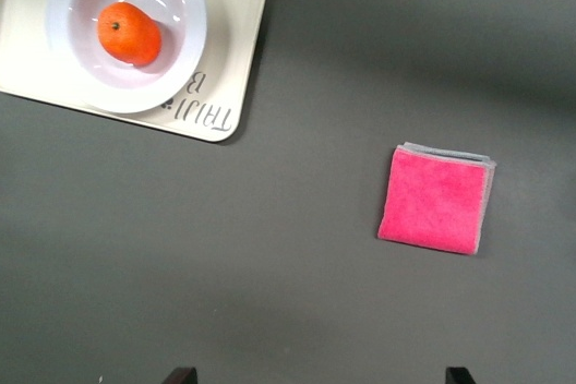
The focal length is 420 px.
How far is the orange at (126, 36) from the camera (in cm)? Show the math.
Physical size ~ 6.7 cm
Edges: (113, 57), (143, 12)
Apparent size = sqrt((143 - 113)**2 + (57 - 12)**2) = 54 px
Depth = focal length * physical size / apparent size = 420 * 6.7 / 54 = 52.1 cm
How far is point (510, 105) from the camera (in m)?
0.514
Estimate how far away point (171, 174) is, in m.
0.569
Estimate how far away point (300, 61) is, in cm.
53.9
